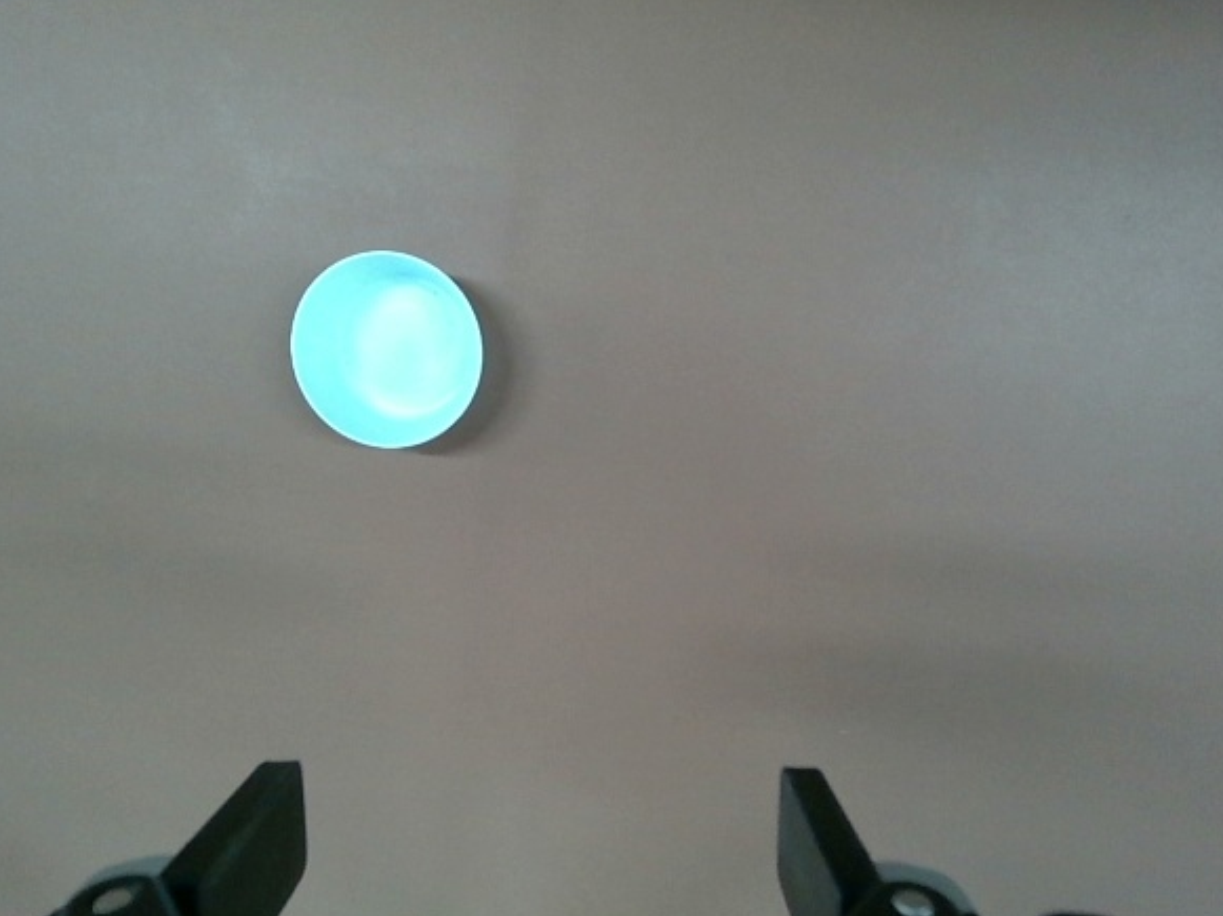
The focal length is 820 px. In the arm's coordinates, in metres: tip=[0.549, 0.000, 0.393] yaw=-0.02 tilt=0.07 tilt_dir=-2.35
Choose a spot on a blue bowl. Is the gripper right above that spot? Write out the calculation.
Blue bowl: at (390, 346)
Spot straight below the gripper: (611, 480)
Gap right in the image ≈ -0.144 m
Gap up in the image ≈ 0.090 m
Image right, in the arm's axes = (cos(yaw), sin(yaw)) = (cos(-0.02), sin(-0.02)) = (1.000, -0.020)
Image up, in the arm's axes = (-sin(yaw), cos(yaw)) = (0.020, 1.000)
Move = gap right × image right + gap up × image up = -0.144 × (1.000, -0.020) + 0.090 × (0.020, 1.000) = (-0.142, 0.093) m
Goal = tip + move = (0.549, 0.000) + (-0.142, 0.093) = (0.407, 0.093) m
Length of the move = √((-0.142)² + 0.093²) = 0.170 m
Lined up (within 0.02 m)? 0.170 ≥ 0.02, so no
